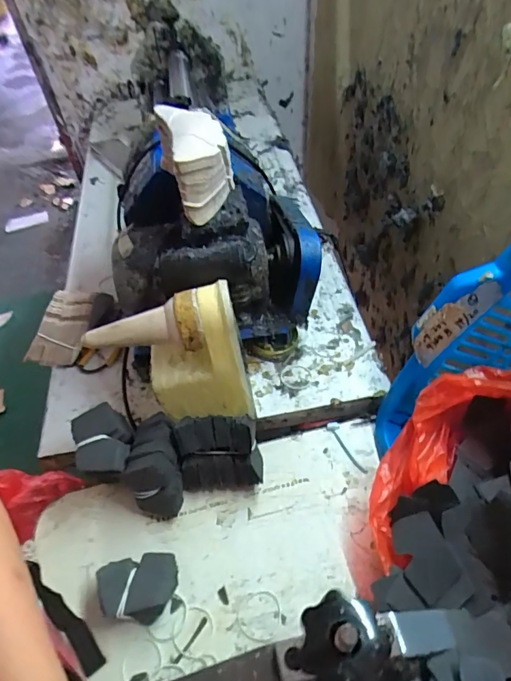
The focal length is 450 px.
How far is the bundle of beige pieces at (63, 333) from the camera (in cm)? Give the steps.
Edges: (80, 292), (46, 366)
Actual size ~ 13.2 cm
Size in pixels = sqrt((80 - 46)**2 + (366 - 292)**2) = 81 px
Depth = focal length * actual size / size in pixels = 450 * 13.2 / 81 = 73.3 cm
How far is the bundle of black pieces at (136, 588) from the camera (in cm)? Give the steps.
Edges: (96, 585), (177, 585)
Actual size ~ 9.1 cm
Size in pixels = 177 - 96 = 81 px
Depth = focal length * actual size / size in pixels = 450 * 9.1 / 81 = 50.6 cm
